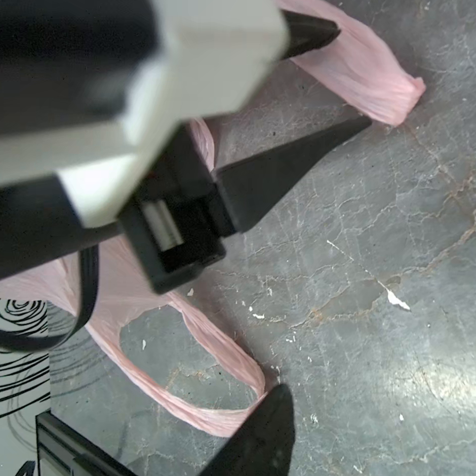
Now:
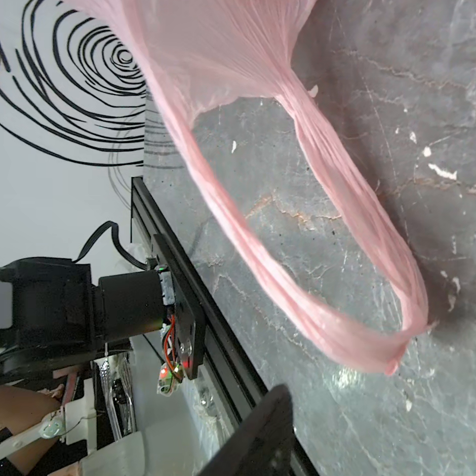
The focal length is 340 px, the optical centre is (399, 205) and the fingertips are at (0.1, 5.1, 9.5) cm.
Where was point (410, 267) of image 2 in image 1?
[257, 371]
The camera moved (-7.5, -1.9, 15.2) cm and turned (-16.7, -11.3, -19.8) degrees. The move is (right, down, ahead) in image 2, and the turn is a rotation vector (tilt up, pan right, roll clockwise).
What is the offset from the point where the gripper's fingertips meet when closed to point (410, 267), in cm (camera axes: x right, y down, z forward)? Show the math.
Same point in image 1: (257, 371)
Lens distortion: small
Without the rotation = (257, 371) rotated by (16.7, 11.3, 19.8) degrees = (312, 218)
Parallax in x = 312 − 410 = -98 px
Pixels from centre = 312 − 399 = -87 px
Depth = (focal length × move right − pixels from centre × move ahead) / parallax = (340 × (-7.5) − (-87) × 15.2) / (-98) = (-2550 − (-1322.4)) / (-98) = -1227.6 / (-98) = 12.5 cm
Right of the camera = (x − centre x) × depth / focal length = (410 − 399) × 12.5 / 340 = 0.4 cm
Down from the camera = (y − centre y) × depth / focal length = (267 − 205) × 12.5 / 340 = 2.3 cm
Offset = (right, down, depth) − fingertips = (0.4, 2.3, 12.5) − (0.1, 5.1, 9.5) = (0.3, -2.8, 3.0) cm
Between the fingers? no
